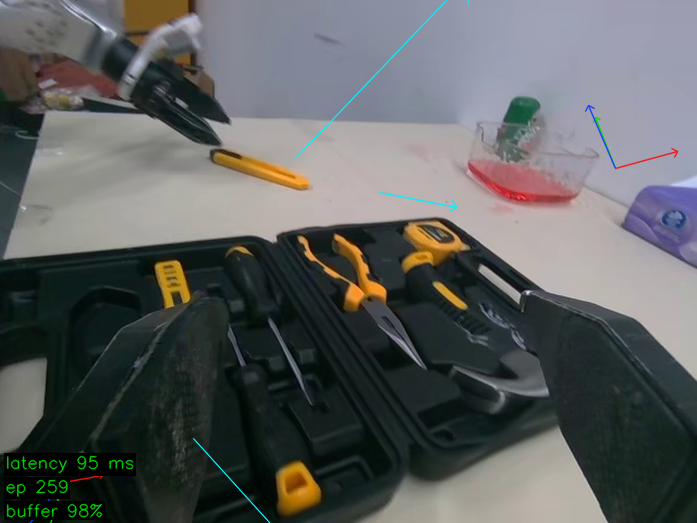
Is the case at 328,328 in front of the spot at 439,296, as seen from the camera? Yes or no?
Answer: yes
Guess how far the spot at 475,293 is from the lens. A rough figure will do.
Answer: About 33 cm.
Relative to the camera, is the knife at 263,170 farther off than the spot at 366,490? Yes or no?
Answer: yes
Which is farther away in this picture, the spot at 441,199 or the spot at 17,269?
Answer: It would be the spot at 441,199.
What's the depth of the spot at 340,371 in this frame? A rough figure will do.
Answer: Approximately 25 cm.
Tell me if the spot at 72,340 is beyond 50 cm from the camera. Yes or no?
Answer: no
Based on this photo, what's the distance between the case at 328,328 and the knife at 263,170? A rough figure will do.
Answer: Roughly 32 cm.
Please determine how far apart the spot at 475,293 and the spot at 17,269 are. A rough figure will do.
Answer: Roughly 32 cm in a straight line.
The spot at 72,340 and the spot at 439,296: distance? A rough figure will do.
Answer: I'd say 24 cm.
